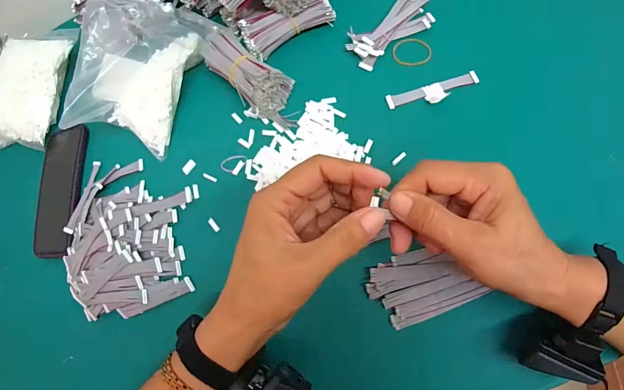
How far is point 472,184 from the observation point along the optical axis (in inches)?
8.18

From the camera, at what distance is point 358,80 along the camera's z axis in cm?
35.0

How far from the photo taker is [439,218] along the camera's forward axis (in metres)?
0.207

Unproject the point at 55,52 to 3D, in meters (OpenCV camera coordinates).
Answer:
(-0.352, -0.182, 0.409)

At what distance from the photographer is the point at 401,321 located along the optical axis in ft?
0.915

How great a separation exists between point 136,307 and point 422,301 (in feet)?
0.835

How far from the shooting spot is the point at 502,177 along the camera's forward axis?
20.3cm

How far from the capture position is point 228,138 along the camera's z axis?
1.187ft

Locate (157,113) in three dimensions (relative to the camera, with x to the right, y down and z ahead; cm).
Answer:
(-15.5, -7.9, 35.8)

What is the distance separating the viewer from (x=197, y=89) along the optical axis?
38.6cm

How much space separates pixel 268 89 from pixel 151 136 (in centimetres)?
13.6

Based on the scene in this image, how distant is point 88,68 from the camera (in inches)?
13.09

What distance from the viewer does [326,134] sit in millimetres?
340

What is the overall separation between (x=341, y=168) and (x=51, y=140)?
0.433m

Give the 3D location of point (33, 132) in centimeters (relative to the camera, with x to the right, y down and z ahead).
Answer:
(-36.8, -7.3, 40.3)
